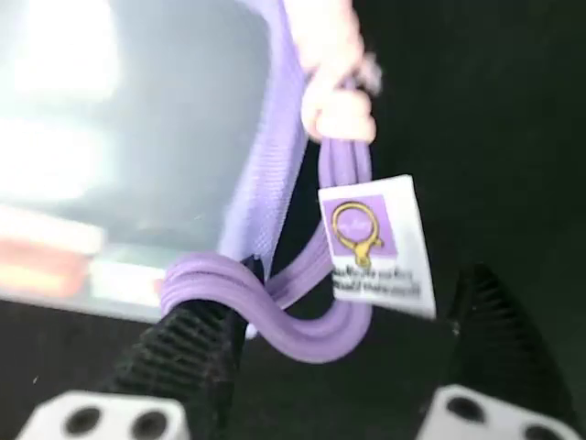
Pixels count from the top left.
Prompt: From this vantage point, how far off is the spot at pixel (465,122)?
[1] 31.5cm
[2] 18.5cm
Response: [2]

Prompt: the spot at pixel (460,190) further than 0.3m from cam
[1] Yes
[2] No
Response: [2]

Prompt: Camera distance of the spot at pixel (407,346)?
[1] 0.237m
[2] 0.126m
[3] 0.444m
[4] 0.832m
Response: [1]

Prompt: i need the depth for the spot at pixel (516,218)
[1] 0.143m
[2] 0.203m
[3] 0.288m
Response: [2]

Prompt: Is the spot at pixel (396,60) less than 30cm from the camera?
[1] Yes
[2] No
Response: [1]

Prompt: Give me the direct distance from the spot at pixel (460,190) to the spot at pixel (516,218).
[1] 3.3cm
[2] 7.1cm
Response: [1]

